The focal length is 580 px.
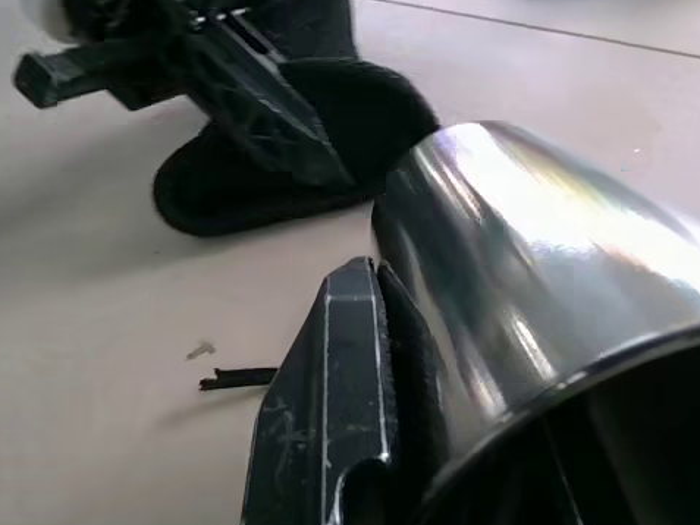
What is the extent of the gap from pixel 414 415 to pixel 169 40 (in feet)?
0.543

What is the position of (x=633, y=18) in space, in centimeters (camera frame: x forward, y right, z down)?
(26.6, 13.1, -11.3)

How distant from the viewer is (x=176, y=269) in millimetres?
184

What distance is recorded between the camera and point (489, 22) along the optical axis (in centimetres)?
28.2

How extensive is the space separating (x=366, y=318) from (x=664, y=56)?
23.0 centimetres

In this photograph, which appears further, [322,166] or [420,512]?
[322,166]

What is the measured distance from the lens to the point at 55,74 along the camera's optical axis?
165mm

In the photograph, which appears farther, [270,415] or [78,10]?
[78,10]

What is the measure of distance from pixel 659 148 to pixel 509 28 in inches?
4.41

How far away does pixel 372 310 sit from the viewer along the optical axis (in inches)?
2.83

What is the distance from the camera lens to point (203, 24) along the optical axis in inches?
7.08

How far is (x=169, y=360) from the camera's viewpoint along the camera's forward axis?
161mm

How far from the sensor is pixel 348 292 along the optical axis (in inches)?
3.00

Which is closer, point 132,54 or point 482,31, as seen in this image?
point 132,54

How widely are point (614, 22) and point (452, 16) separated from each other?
3.00 inches

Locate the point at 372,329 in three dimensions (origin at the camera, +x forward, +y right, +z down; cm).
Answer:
(6.8, 0.3, 0.8)

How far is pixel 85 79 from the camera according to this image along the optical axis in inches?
6.87
